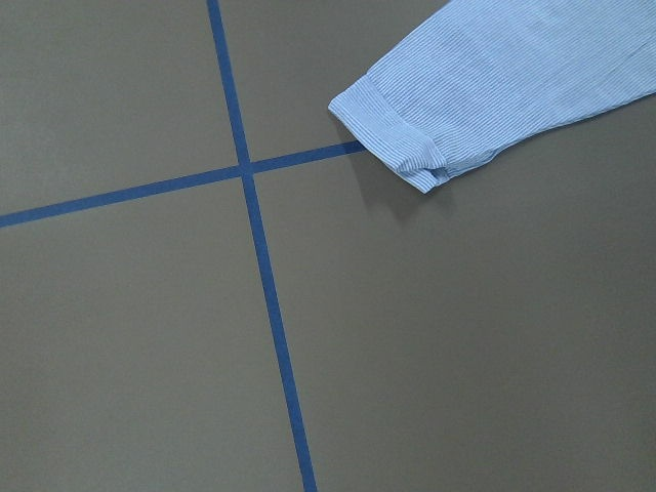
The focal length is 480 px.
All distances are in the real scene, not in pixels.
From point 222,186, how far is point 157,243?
73 mm

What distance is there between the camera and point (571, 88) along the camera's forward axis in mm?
414

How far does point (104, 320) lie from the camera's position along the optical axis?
1.292 feet

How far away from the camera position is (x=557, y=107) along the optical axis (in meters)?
0.411

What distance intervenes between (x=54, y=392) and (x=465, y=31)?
46.1 centimetres

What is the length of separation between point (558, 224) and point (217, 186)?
0.952ft

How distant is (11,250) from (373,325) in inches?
12.16

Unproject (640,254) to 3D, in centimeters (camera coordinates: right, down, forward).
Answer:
(26.3, 0.5, 40.2)

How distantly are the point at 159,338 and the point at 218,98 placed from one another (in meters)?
0.209

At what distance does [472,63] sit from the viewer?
0.414m

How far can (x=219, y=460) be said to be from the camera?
0.385 metres

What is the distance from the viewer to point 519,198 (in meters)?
0.406

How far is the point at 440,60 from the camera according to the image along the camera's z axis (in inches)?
16.23

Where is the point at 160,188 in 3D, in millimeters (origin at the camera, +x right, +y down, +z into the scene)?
(-142, -51, 402)

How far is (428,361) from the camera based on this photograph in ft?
1.290

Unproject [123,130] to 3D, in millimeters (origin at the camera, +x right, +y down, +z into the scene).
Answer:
(-175, -101, 408)

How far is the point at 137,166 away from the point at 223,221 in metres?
0.088

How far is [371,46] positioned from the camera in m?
0.416

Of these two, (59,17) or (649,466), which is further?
(59,17)
